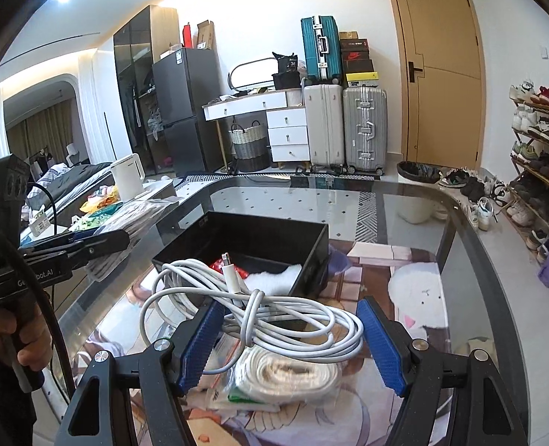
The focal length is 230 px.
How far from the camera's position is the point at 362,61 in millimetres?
1381

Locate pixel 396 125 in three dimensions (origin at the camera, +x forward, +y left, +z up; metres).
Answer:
(1.839, -1.156, 0.979)

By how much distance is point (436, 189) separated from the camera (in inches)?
18.44

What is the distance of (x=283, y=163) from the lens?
6.834ft

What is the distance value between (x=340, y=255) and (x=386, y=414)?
0.716 feet

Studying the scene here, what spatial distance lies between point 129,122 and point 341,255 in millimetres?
3190

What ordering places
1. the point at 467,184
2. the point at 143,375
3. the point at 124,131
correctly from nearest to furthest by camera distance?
the point at 143,375 < the point at 467,184 < the point at 124,131

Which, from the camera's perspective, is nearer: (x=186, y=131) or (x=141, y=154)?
(x=186, y=131)

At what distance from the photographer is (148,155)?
2.564m

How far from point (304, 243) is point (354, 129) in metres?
1.633

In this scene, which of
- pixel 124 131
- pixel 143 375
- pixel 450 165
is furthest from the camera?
pixel 124 131

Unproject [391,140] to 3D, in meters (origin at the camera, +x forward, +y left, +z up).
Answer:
(1.940, -1.129, 0.842)

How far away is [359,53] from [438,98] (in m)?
0.884

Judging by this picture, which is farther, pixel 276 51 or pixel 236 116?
pixel 236 116

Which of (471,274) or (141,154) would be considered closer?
(471,274)

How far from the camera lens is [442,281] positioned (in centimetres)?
23.0

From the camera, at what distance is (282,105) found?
1.710m

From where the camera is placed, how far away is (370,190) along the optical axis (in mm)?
509

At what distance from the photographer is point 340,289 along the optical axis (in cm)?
25.4

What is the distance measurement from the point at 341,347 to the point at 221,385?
0.485ft

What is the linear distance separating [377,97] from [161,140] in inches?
90.86

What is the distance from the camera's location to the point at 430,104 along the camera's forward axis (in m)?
1.574

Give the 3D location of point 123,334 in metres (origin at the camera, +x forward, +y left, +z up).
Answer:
(0.224, 0.203, -0.139)
